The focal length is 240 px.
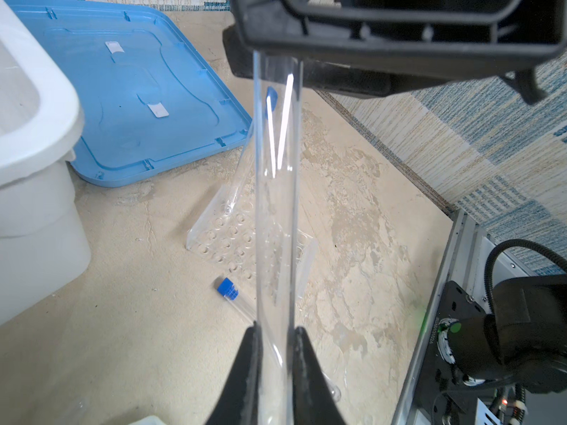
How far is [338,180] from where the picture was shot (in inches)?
16.66

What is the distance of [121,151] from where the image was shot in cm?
28.3

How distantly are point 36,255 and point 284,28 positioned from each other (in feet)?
0.63

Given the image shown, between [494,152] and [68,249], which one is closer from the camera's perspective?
[68,249]

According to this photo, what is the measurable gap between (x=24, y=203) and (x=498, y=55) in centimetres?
18.7

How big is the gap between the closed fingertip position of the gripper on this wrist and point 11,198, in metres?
0.13

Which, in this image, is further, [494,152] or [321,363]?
[494,152]

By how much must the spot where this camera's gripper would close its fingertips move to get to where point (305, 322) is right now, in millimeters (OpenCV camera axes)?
(27, 69, 181)

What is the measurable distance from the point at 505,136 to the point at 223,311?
539mm

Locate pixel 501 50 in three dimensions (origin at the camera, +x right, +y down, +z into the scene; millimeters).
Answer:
(52, -36, 56)

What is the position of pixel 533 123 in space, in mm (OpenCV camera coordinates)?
(414, -137, 398)

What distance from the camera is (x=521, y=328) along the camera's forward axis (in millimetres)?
227

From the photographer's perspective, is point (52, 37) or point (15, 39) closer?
point (15, 39)

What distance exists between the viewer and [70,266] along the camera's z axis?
0.622 ft

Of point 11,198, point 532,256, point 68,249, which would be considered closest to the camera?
point 11,198

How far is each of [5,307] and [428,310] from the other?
45.5 cm

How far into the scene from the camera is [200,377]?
21.5cm

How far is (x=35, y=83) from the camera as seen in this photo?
0.329ft

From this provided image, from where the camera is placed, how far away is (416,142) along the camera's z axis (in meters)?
0.53

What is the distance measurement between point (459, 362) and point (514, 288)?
108mm

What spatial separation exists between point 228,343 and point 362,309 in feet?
0.57

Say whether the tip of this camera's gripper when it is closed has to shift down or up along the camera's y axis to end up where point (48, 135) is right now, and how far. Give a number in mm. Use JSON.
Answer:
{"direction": "up", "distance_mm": 77}

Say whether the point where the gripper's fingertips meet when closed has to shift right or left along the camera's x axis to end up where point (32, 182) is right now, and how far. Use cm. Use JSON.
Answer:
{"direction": "left", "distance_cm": 11.3}

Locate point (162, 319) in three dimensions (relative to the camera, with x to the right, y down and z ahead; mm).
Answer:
(-114, 94, 224)

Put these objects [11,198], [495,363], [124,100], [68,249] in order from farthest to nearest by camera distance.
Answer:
1. [124,100]
2. [495,363]
3. [68,249]
4. [11,198]

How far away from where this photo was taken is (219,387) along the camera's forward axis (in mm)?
217

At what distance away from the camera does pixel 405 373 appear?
29.4 cm
